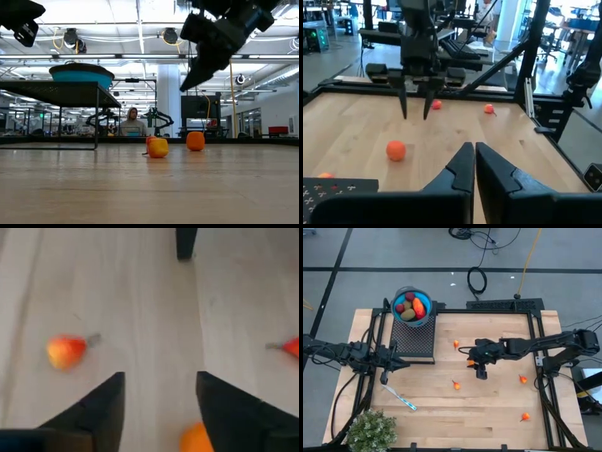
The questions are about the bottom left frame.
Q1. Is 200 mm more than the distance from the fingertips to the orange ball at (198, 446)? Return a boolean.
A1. True

